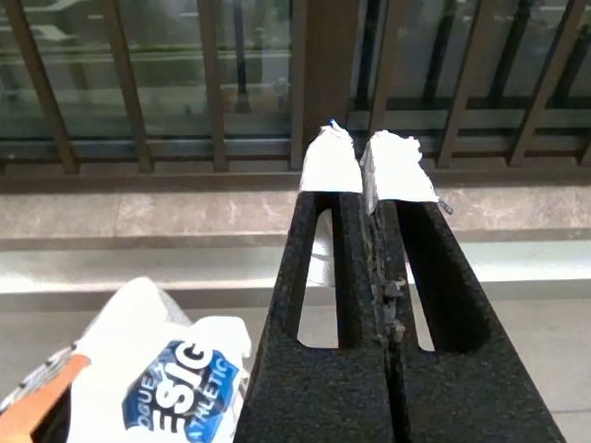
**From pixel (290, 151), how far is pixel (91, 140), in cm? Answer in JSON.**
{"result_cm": 33.4}

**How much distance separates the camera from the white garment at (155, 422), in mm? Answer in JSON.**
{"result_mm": 777}

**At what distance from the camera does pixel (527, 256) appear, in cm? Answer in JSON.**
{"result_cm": 118.1}

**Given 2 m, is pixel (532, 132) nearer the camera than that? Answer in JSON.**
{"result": true}

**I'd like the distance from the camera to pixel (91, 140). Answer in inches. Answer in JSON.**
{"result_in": 42.2}

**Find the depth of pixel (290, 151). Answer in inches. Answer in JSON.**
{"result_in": 41.5}

